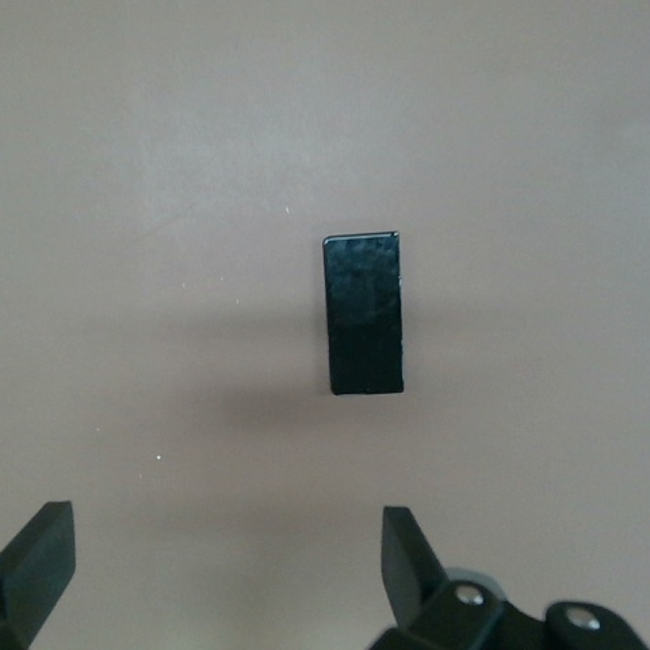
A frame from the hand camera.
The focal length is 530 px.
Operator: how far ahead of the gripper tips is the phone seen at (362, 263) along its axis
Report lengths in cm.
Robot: about 34.9 centimeters
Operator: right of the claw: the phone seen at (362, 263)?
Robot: yes
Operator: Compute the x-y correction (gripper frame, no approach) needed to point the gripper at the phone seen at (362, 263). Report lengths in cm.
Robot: right 10.5 centimeters; up 8.1 centimeters
